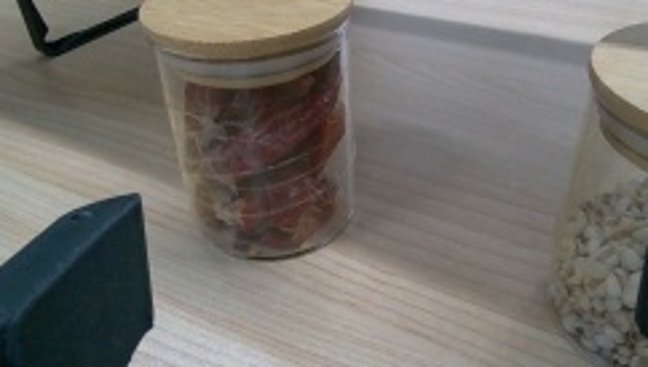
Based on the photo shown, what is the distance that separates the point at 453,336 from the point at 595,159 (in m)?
0.069

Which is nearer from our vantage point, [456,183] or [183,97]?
[183,97]

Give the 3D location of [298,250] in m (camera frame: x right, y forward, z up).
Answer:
(-0.009, 0.211, -0.024)

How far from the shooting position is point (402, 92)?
309 millimetres

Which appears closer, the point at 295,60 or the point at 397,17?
the point at 295,60

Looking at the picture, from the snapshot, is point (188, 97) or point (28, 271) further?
point (188, 97)

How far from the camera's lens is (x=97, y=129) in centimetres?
29.7

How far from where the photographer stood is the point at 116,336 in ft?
0.283

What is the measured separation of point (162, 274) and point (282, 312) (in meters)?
0.049

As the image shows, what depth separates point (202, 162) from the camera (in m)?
0.194

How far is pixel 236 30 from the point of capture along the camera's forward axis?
167 millimetres

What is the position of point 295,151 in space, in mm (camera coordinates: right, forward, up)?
(-9, 191, 10)

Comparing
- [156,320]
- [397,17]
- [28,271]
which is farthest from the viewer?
[397,17]

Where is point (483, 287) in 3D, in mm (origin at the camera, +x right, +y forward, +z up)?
(54, 194, -35)

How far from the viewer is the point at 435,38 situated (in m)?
0.363

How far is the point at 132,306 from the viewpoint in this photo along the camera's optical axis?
0.092 m

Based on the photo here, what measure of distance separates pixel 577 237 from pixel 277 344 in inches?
3.74

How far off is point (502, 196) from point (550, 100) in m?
0.088

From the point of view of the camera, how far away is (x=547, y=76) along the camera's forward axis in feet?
1.033

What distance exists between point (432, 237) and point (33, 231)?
157 mm

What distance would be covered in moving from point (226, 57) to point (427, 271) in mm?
99

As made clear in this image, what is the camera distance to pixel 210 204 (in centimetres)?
20.5

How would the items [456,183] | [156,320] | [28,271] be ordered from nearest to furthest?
[28,271] → [156,320] → [456,183]
